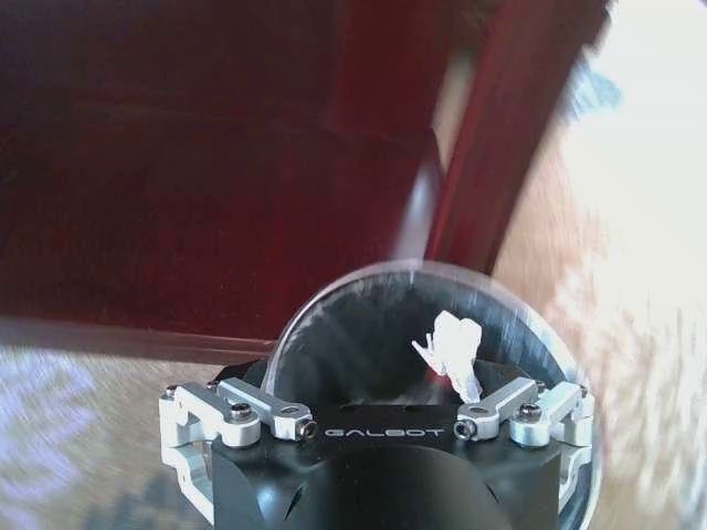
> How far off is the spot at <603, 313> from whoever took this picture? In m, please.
Maybe 0.684 m.
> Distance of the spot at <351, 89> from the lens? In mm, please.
It's roughly 721 mm from the lens.
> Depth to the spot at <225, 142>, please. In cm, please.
About 72.6 cm.
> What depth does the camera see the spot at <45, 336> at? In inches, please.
That's 20.5 in.
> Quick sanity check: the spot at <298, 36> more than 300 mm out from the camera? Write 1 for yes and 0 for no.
1
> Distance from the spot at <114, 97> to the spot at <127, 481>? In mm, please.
approx 615 mm
